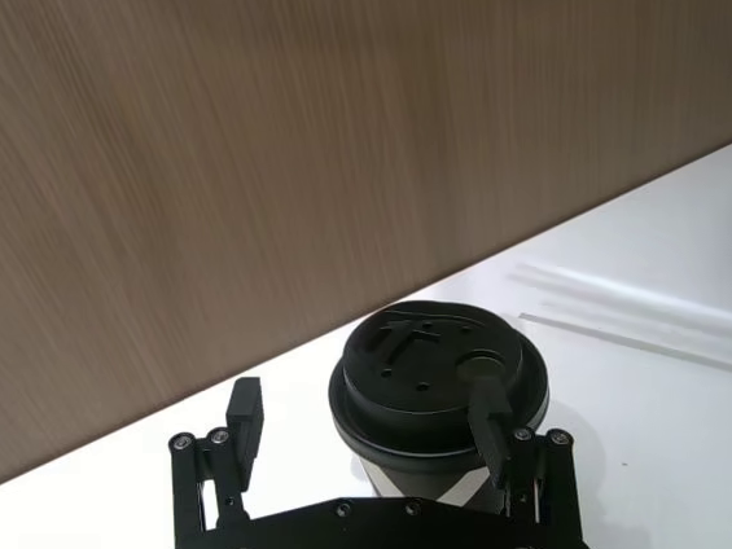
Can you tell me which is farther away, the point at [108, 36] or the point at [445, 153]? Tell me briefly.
The point at [445, 153].
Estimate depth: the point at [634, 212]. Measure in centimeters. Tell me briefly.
Looks like 47.3 centimetres.
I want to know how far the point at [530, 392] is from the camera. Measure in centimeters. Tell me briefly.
Close to 19.0 centimetres.
